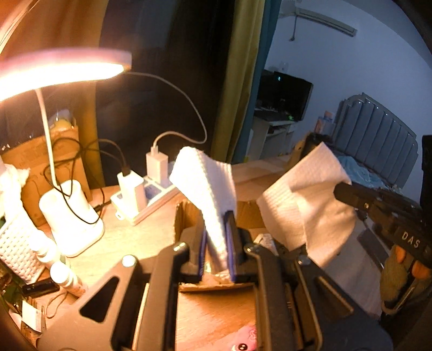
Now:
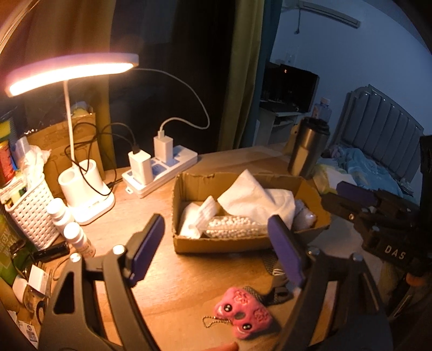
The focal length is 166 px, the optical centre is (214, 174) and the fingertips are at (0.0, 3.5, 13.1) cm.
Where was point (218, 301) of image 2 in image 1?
[230, 340]
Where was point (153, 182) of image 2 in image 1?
[147, 207]
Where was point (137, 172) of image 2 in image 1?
[128, 197]
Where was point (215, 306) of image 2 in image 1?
[228, 345]
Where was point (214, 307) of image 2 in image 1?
[227, 345]
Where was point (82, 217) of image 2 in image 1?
[68, 248]
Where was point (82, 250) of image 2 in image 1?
[74, 292]
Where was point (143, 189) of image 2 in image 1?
[136, 216]
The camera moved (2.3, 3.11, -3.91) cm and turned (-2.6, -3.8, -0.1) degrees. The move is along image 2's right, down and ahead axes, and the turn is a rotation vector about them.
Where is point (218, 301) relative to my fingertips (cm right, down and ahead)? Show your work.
Match in image 1: (230, 340)
Lens distortion: too large to triangulate
Estimated depth ≈ 17.8 cm
Right of the camera ≈ 0.5 cm
Down from the camera ≈ 17.5 cm
From the fingertips = (right, down, depth) - fingertips = (0.5, 17.5, 17.8) - (0.0, 3.5, 13.1) = (0.5, 14.0, 4.7) cm
Between the fingers? no
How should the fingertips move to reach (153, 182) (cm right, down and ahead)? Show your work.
Match in image 1: (147, 207)
Lens distortion: too large to triangulate
Estimated depth ≈ 32.2 cm
Right of the camera ≈ -12.5 cm
Down from the camera ≈ 1.5 cm
From the fingertips = (right, down, depth) - fingertips = (-12.5, 1.5, 32.2) - (0.0, 3.5, 13.1) = (-12.5, -2.0, 19.1) cm
Between the fingers? no
